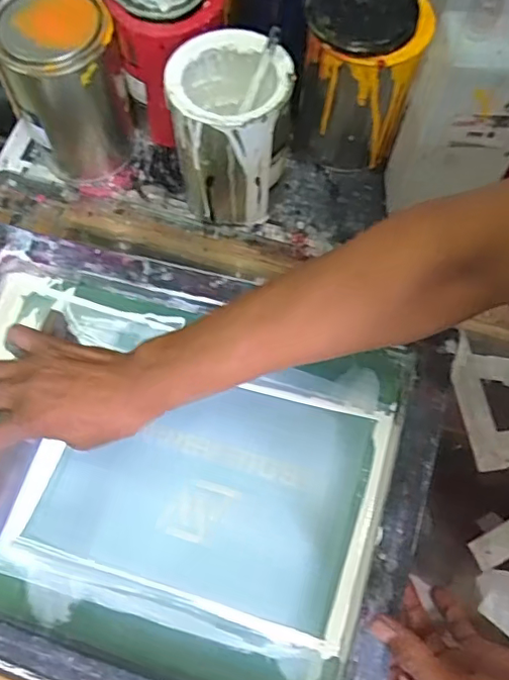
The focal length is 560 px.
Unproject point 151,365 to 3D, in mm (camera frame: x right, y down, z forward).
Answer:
(-75, 20, 404)

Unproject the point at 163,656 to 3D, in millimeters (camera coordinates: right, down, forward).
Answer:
(-71, 245, 414)

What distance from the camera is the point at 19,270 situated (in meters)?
0.553

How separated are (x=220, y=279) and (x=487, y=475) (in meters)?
0.302

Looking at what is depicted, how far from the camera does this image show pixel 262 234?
0.605 metres

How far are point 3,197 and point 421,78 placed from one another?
43.6 centimetres

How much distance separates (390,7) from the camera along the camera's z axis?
535mm

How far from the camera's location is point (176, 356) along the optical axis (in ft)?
1.307

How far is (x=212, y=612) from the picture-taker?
42.6 centimetres

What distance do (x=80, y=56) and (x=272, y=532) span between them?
0.438 m

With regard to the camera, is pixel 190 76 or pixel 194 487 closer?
pixel 194 487

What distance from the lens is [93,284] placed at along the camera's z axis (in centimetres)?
55.2

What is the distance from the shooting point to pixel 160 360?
15.87 inches

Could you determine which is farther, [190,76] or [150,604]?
[190,76]

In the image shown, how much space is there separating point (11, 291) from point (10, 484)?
0.673 ft

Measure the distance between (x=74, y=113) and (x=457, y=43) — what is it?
355 millimetres

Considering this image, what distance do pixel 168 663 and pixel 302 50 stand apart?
57.0 centimetres

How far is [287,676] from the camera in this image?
40.4 cm

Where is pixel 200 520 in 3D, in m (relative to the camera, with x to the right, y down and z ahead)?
(-0.046, 0.153, 0.459)

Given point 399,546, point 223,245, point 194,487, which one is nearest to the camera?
point 399,546

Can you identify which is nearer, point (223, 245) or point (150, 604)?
point (150, 604)

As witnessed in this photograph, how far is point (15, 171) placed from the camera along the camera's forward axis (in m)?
0.628

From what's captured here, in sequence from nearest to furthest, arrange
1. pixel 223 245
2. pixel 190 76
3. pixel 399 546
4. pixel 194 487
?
1. pixel 399 546
2. pixel 194 487
3. pixel 190 76
4. pixel 223 245
